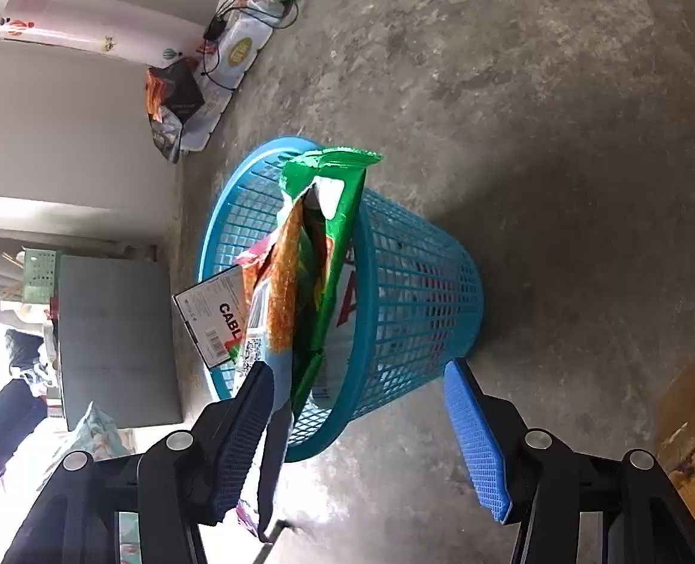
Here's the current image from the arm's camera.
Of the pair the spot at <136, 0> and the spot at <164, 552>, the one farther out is the spot at <136, 0>.
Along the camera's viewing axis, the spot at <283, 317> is 0.186 m out.
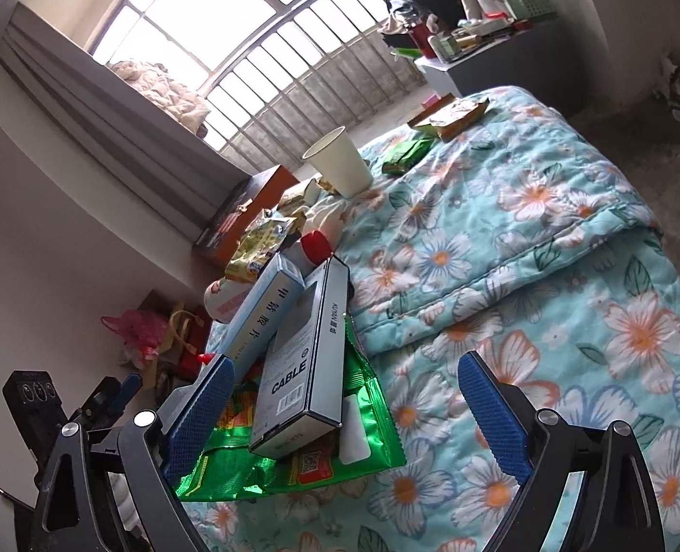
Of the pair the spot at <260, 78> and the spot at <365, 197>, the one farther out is the spot at <260, 78>.
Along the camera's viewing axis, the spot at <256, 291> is 0.285 m out.
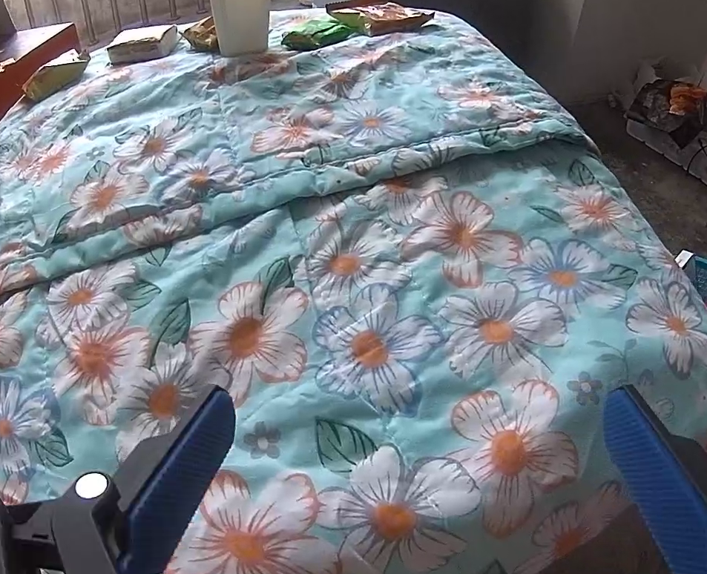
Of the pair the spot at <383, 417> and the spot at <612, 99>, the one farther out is the spot at <612, 99>.
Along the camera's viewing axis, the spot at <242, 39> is 0.404 m out.
